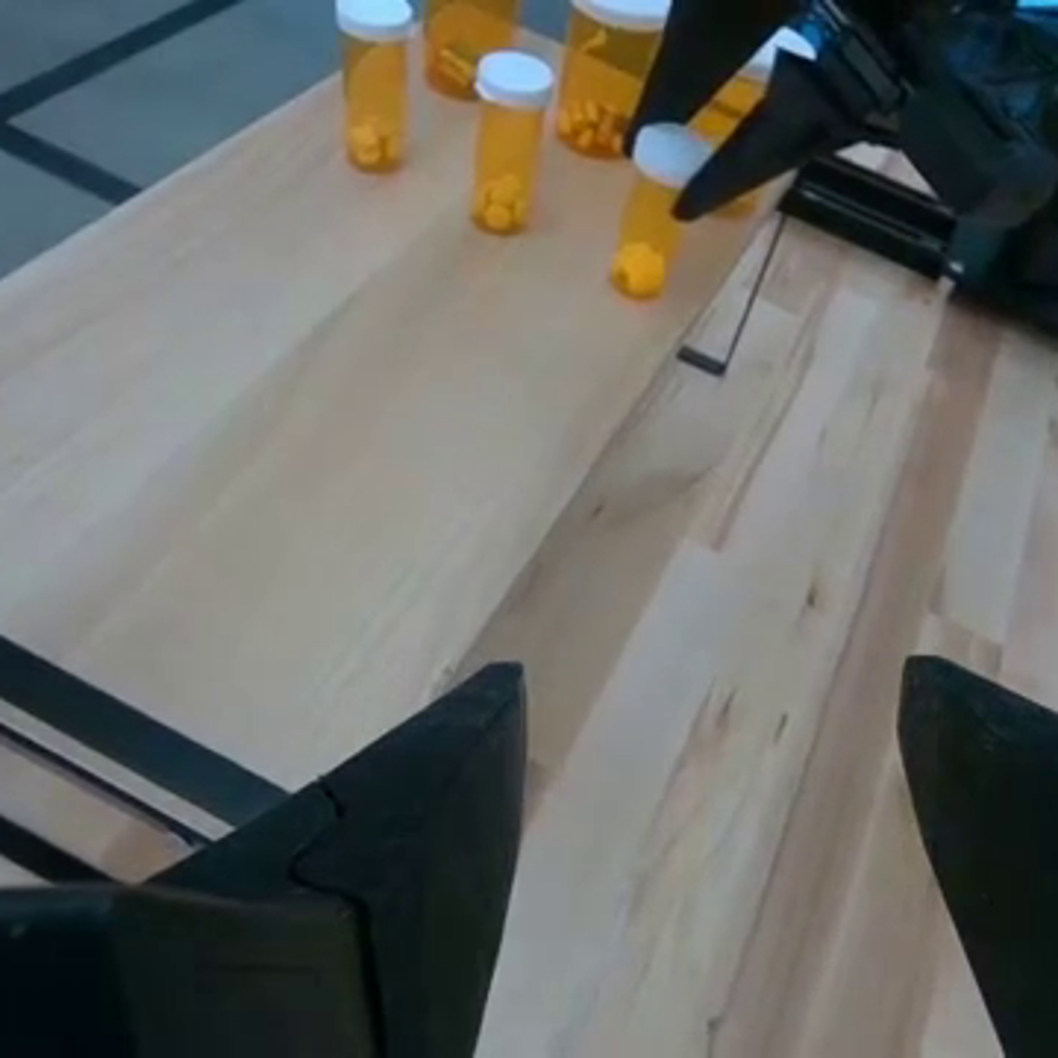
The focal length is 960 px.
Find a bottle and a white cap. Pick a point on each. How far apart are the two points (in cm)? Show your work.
Bottle: at (671, 151), depth: about 32.2 cm
White cap: at (515, 74), depth: about 33.0 cm
Difference in the image plane: about 6.2 cm
Depth difference = 33.0 - 32.2 = 0.8 cm
Distance = sqrt(difference in the image plane^2 + depth difference^2) = sqrt(6.2^2 + 0.8^2) = 6.3 cm
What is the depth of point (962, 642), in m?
0.49
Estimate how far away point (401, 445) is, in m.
0.30
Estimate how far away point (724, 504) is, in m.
0.52
